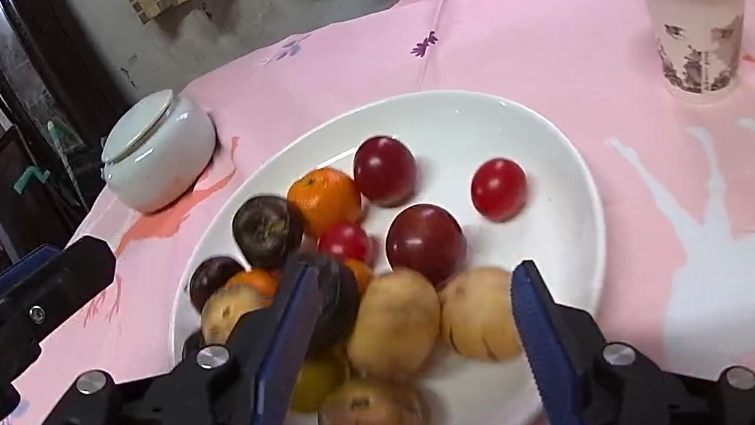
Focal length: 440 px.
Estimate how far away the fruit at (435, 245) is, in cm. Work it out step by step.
Real size ≈ 3.7 cm
Opposite edges: (390, 227), (464, 257)
Size in the image = √((464 - 390)² + (257 - 227)²) = 80 px
Depth = focal length × real size / size in the image = 440 × 3.7 / 80 = 20.4 cm
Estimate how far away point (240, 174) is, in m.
0.37
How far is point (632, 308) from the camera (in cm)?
16.8
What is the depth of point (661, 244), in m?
0.18
